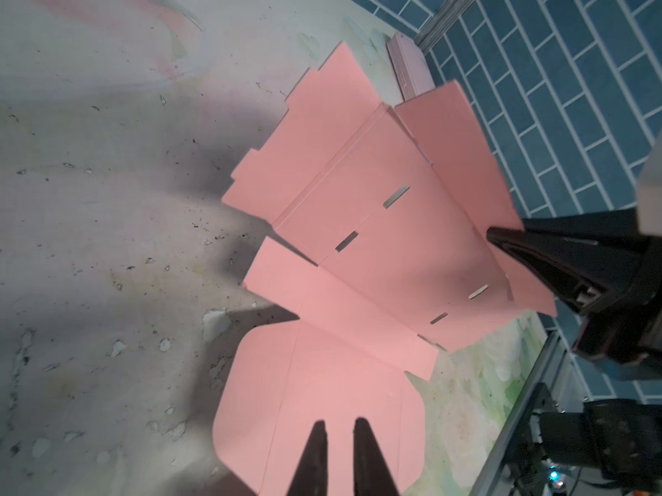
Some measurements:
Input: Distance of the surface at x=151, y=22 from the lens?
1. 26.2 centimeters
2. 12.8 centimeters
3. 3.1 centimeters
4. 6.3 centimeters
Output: 1. 26.2 centimeters
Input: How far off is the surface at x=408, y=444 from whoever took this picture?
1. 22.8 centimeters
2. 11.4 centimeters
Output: 1. 22.8 centimeters
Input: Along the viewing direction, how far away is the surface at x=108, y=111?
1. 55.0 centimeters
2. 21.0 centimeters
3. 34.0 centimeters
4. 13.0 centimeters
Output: 2. 21.0 centimeters
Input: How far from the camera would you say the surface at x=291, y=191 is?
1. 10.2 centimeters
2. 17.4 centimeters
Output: 2. 17.4 centimeters
